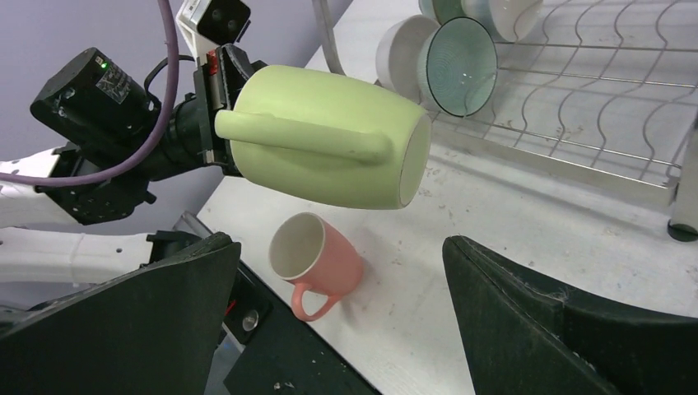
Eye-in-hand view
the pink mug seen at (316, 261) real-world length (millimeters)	116
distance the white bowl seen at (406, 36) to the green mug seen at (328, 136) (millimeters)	333
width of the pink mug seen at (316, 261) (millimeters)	82
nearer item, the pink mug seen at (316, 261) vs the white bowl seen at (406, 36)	pink mug
